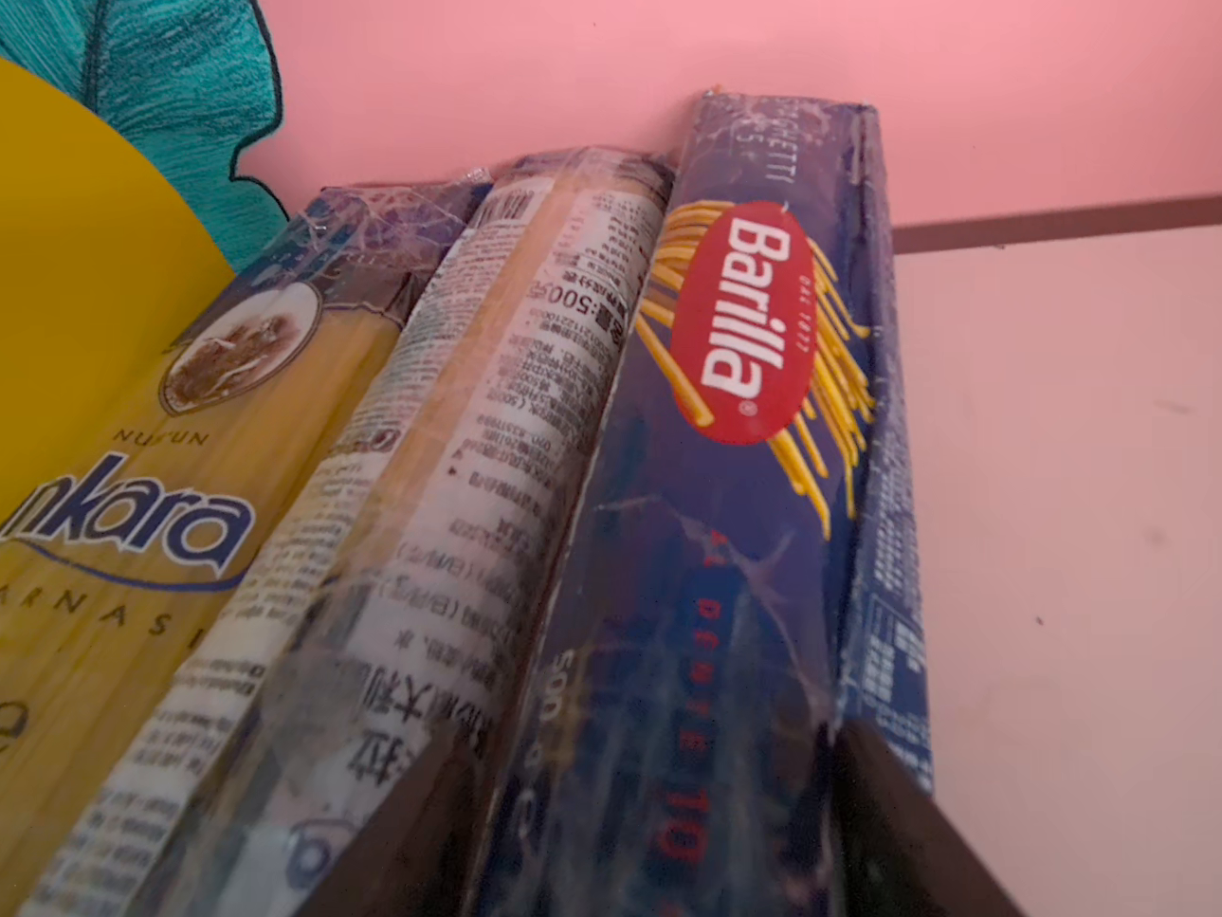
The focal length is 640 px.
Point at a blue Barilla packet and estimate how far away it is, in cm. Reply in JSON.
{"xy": [733, 604], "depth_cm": 9.8}
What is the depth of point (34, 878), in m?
0.104
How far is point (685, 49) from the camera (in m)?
0.245
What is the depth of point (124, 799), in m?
0.100
